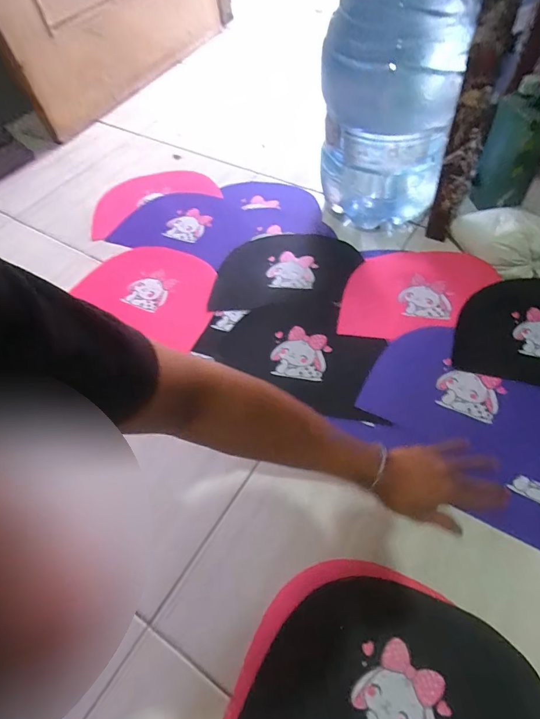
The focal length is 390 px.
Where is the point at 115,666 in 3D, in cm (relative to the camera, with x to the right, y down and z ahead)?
(-16.9, 33.9, 43.7)

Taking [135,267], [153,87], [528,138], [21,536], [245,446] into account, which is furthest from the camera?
[153,87]

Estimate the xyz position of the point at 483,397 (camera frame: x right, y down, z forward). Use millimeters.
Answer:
(317, 56, 556)

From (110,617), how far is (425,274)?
0.69m

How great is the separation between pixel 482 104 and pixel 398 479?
551mm

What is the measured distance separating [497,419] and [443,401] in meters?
0.08

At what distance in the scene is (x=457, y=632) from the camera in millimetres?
409

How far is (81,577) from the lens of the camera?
0.46 metres

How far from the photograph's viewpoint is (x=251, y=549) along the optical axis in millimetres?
498

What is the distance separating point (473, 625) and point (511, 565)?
0.09m

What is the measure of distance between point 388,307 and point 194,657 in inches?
22.30

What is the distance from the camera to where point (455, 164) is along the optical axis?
2.053 ft

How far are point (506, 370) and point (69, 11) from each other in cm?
134.2

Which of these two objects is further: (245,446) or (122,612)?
(122,612)

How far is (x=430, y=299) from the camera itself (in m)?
0.67

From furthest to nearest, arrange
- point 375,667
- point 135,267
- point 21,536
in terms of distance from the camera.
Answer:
1. point 135,267
2. point 21,536
3. point 375,667

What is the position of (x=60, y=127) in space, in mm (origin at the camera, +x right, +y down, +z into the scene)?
(-595, -666, 1158)

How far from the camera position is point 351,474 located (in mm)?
424

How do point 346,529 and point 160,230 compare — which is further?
point 160,230

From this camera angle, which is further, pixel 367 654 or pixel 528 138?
pixel 528 138

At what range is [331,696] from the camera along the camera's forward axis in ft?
1.28

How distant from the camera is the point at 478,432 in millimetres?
525

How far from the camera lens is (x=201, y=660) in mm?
435
